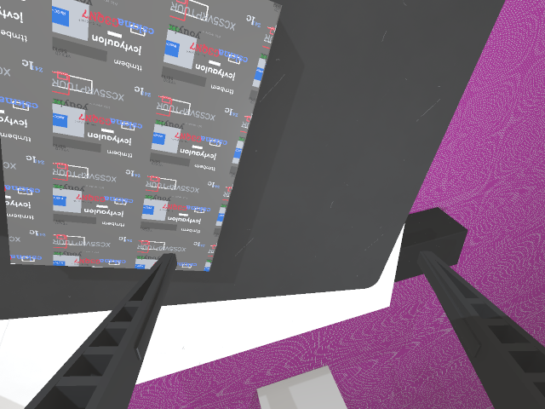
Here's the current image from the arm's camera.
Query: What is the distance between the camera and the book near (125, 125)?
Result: Somewhere near 0.226 meters.
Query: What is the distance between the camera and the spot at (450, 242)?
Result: Somewhere near 1.596 meters.
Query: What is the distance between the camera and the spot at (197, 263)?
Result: Somewhere near 0.306 meters.
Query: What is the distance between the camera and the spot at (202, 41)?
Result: Somewhere near 0.212 meters.
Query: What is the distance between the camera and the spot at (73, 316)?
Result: Somewhere near 0.331 meters.
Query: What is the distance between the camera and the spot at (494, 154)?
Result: Somewhere near 1.683 meters.
